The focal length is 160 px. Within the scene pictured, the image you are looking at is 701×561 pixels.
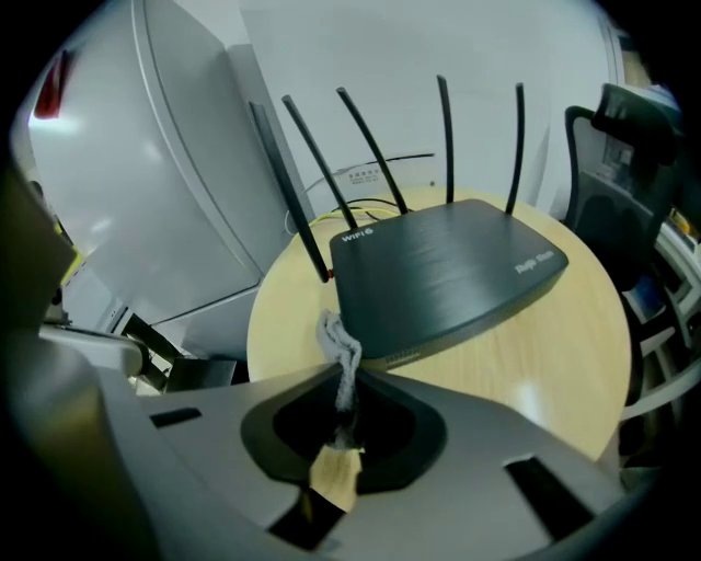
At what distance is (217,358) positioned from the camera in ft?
1.671

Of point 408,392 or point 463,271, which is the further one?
point 463,271

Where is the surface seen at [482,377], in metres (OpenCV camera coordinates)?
(0.106, 0.080, 0.100)

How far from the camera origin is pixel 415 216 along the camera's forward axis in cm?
21.1

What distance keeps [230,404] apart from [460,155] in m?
0.662

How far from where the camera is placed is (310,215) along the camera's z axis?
0.545 meters

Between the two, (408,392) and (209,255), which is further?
(209,255)

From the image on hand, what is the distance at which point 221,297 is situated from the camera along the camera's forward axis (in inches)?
12.66

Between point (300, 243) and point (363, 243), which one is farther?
point (300, 243)

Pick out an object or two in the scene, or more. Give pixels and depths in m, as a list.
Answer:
- cloth (336,340): 0.120 m

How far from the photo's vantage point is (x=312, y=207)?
52.5 cm

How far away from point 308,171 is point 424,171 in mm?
341

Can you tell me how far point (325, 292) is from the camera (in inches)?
8.43

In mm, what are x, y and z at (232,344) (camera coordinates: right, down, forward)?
(-378, 215, 448)

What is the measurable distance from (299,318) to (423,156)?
517 mm

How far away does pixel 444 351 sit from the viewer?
0.413ft

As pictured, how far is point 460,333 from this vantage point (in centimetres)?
10.5

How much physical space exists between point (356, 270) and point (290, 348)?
0.110 metres
